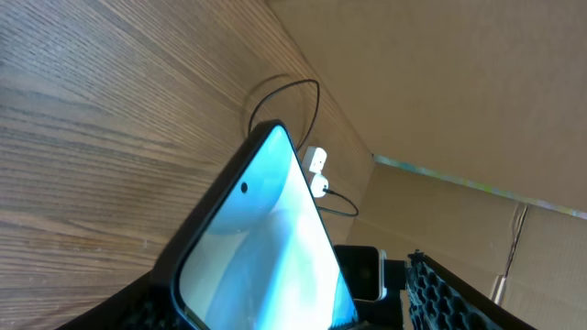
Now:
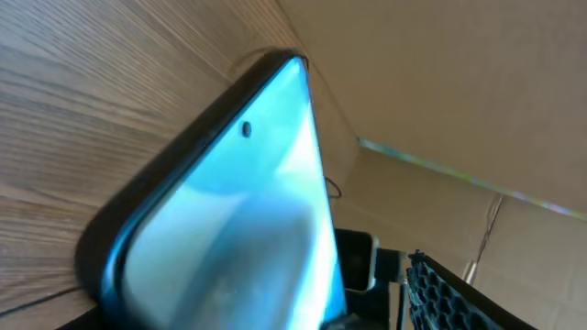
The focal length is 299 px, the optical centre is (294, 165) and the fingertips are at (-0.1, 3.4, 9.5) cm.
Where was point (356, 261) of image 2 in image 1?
[365, 274]
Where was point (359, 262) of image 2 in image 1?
[369, 274]
